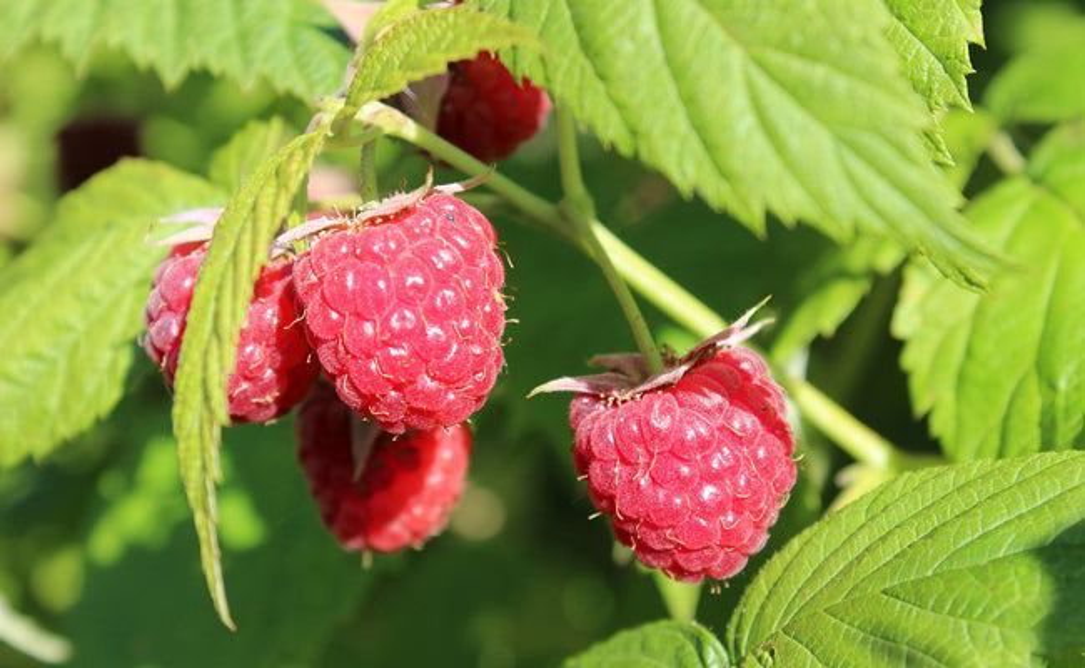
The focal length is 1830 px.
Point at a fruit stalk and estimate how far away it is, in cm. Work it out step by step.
Location: (590, 237)
Edge pixels: (556, 107), (653, 371)
Span in pixels = √((653 − 556)² + (371 − 107)²) = 281 px
True span ≈ 2.7 cm
Depth = focal length × true span / span in pixels = 1830 × 2.7 / 281 = 17.6 cm
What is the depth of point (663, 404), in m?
0.16
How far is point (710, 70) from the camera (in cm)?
14.2
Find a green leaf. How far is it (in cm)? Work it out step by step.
Location: (219, 336)
Edge pixels: (224, 622), (294, 141)
Span in pixels = √((294 − 224)² + (622 − 141)²) = 486 px
True span ≈ 3.8 cm
Depth = focal length × true span / span in pixels = 1830 × 3.8 / 486 = 14.3 cm
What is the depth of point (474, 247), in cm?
15.6
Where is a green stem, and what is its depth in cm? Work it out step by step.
Location: (643, 283)
Edge pixels: (373, 102), (908, 463)
Span in pixels = √((908 − 373)² + (463 − 102)²) = 645 px
True span ≈ 6.7 cm
Depth = focal length × true span / span in pixels = 1830 × 6.7 / 645 = 19.0 cm
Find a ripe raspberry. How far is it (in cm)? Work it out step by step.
Location: (686, 458)
Edge pixels: (636, 358), (736, 571)
Span in pixels = √((736 − 636)² + (571 − 358)²) = 235 px
True span ≈ 2.1 cm
Depth = focal length × true span / span in pixels = 1830 × 2.1 / 235 = 16.4 cm
